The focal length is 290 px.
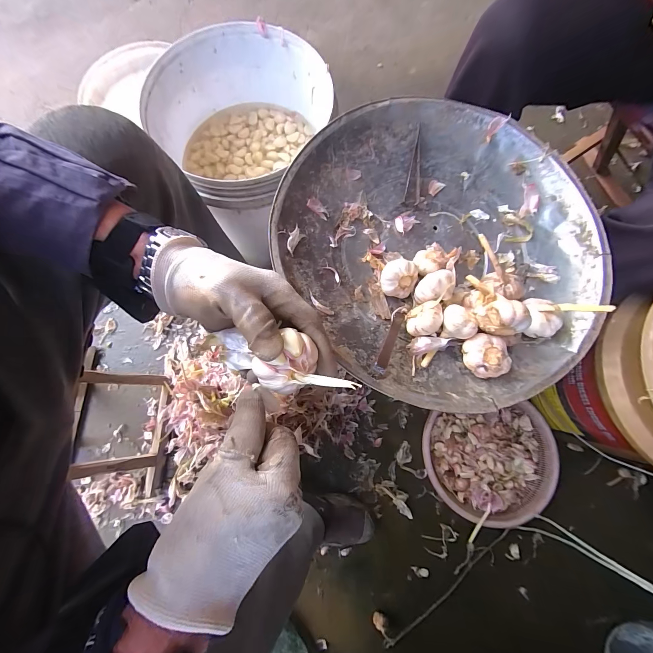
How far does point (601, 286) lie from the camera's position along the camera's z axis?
357 mm

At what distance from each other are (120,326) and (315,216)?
0.630 meters

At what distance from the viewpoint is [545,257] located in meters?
0.398

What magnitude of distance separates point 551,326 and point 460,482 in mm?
400

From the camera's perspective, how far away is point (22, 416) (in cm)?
30.1

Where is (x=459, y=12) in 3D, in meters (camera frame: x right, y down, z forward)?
(0.435, -1.030, 0.960)

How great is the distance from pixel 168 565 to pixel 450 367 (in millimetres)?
316

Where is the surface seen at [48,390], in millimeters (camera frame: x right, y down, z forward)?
(-306, 71, 323)

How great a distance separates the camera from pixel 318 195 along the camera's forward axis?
0.397m

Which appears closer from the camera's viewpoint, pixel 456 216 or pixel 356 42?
pixel 456 216

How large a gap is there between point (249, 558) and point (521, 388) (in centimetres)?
31.0

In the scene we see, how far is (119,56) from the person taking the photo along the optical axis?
0.631 m

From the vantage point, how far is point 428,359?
0.346 metres

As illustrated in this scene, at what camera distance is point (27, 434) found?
0.985ft

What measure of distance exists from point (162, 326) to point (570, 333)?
801 millimetres

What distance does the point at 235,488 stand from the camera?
7.62 inches

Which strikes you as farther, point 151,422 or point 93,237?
point 151,422

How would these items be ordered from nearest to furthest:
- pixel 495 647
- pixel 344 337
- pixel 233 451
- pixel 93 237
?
1. pixel 233 451
2. pixel 93 237
3. pixel 344 337
4. pixel 495 647

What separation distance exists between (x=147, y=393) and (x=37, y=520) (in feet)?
1.474

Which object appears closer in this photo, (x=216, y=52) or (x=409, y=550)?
(x=216, y=52)

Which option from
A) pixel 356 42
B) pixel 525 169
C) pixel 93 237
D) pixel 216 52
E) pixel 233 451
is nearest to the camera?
pixel 233 451

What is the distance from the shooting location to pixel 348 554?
633 millimetres

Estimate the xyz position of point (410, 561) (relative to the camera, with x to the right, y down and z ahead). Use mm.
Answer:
(180, 506, 631)
